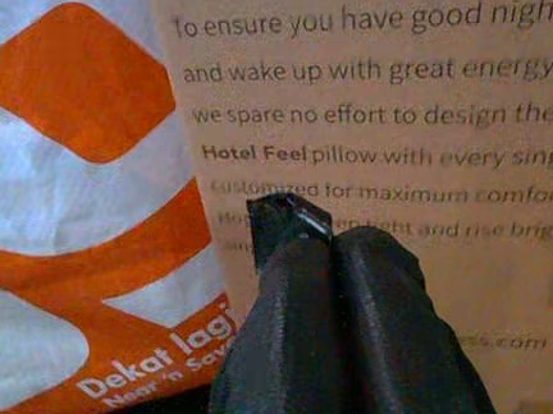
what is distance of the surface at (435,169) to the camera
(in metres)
Approximately 0.16 m.

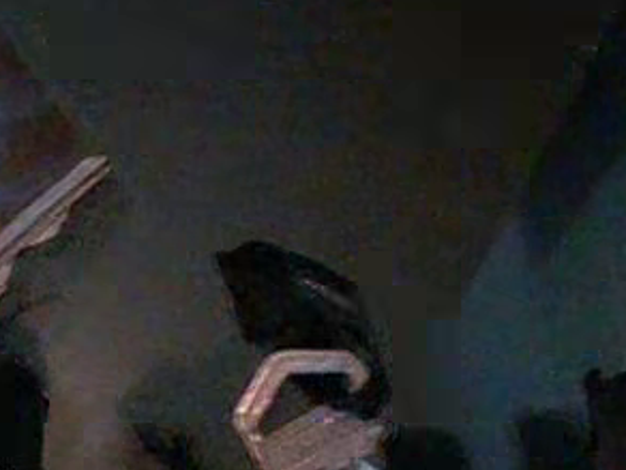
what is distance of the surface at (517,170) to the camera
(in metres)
Approximately 0.15 m.

